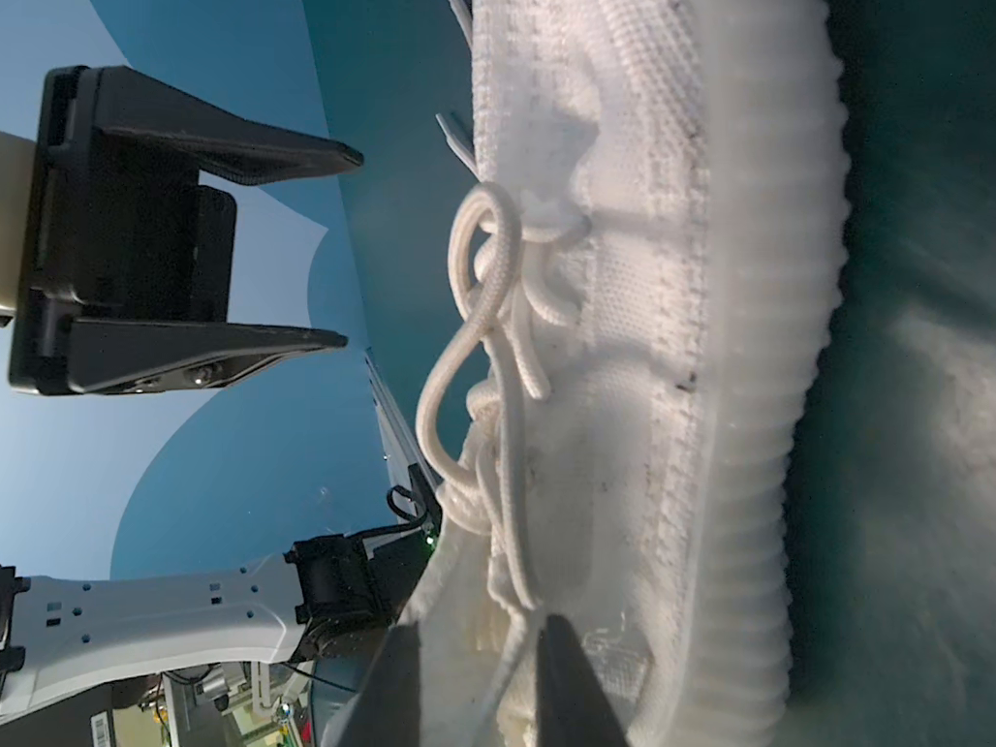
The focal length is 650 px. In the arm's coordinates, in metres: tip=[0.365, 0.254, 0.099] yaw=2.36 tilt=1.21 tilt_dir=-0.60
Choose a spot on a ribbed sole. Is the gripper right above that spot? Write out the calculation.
Ribbed sole: at (708, 710)
Spot straight below the gripper: (902, 462)
Error right in the image ≈ 0.001 m
Error up in the image ≈ -0.072 m
Image right, in the arm's axes = (cos(yaw), sin(yaw)) = (cos(2.36), sin(2.36)) = (-0.710, 0.704)
Image up, in the arm's axes = (-sin(yaw), cos(yaw)) = (-0.704, -0.710)
Move = error right × image right + error up × image up = 0.001 × (-0.710, 0.704) + (-0.072) × (-0.704, -0.710) = (0.050, 0.052) m
Target = tip + move = (0.365, 0.254) + (0.050, 0.052) = (0.415, 0.306) m
Distance to move = √(0.050² + 0.052²) = 0.072 m
Lined up (within 0.02 m)? 0.072 ≥ 0.02, so no
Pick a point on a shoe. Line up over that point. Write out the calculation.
Shoe: at (657, 210)
Spot straight below the gripper: (902, 462)
Error right in the image ≈ -0.042 m
Error up in the image ≈ 0.034 m
Image right, in the arm's axes = (cos(yaw), sin(yaw)) = (cos(2.36), sin(2.36)) = (-0.710, 0.704)
Image up, in the arm's axes = (-sin(yaw), cos(yaw)) = (-0.704, -0.710)
Move = error right × image right + error up × image up = -0.042 × (-0.710, 0.704) + 0.034 × (-0.704, -0.710) = (0.006, -0.054) m
Target = tip + move = (0.365, 0.254) + (0.006, -0.054) = (0.371, 0.200) m
Distance to move = √(0.006² + (-0.054)²) = 0.054 m
Lined up already (within 0.02 m)? 0.054 ≥ 0.02, so no
